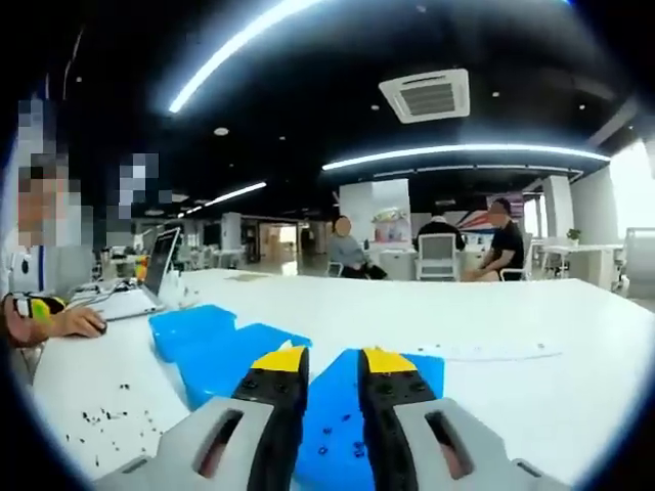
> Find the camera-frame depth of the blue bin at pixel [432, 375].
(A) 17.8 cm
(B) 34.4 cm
A
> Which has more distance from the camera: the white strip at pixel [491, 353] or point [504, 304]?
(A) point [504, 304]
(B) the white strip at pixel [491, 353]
A
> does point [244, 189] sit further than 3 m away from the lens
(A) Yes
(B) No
A
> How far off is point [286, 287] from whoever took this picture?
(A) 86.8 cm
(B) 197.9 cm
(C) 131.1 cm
A
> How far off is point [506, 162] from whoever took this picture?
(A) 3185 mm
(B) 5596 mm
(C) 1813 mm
A
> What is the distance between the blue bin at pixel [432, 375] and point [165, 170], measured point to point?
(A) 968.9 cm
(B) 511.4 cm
B
